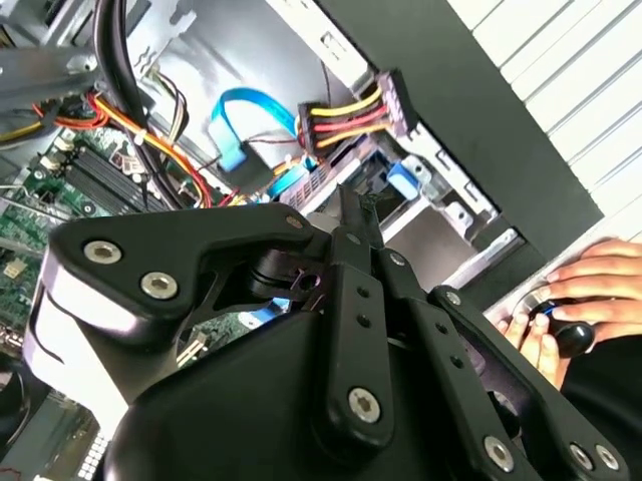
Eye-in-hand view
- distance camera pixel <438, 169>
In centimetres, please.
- 18 cm
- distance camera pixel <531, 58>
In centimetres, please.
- 33 cm
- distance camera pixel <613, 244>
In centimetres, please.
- 39 cm
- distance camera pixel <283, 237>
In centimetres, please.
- 11 cm
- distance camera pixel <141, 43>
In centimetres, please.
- 25 cm
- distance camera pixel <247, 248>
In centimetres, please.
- 10 cm
